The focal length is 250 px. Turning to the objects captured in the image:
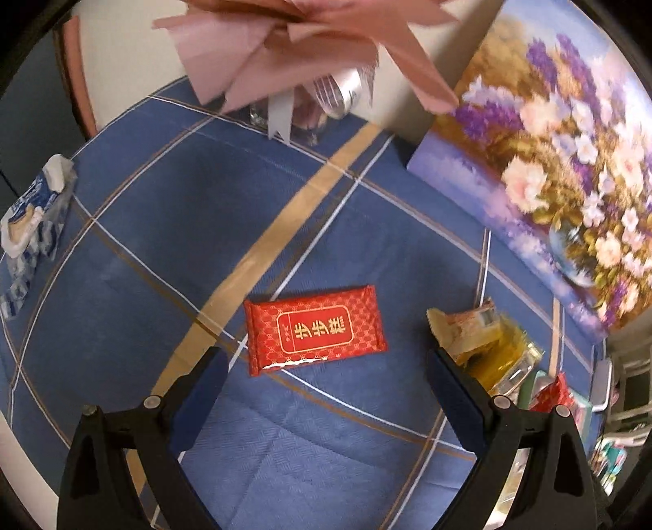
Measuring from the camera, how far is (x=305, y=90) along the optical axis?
196 mm

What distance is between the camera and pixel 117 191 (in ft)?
0.692

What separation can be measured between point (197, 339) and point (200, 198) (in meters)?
0.146

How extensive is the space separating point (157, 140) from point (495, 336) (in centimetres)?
47.5

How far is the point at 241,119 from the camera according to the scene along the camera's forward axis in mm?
292

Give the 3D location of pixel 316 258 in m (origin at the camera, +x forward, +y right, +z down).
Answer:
(0.233, -0.008, -0.020)

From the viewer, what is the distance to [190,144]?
25.7 centimetres

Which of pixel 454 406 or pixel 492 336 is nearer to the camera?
pixel 454 406

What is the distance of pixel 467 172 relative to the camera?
10.77 inches

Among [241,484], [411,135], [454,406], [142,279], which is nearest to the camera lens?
[454,406]

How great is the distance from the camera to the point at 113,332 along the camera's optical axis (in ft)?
0.531

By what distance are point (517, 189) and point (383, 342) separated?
10.86 inches

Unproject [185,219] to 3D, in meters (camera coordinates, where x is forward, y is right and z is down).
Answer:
(0.218, -0.140, -0.060)

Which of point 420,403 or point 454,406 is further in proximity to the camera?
point 420,403

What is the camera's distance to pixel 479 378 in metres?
0.183

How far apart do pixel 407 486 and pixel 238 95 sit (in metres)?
0.387

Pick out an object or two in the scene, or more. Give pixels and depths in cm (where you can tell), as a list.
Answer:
- blue-and-white tissue pack (32, 219)
- blue plaid tabletop (134, 227): 20.2 cm
- yellow snack bag (494, 353): 18.4 cm
- flat red packet (313, 330): 19.7 cm

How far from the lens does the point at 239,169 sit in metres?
0.255
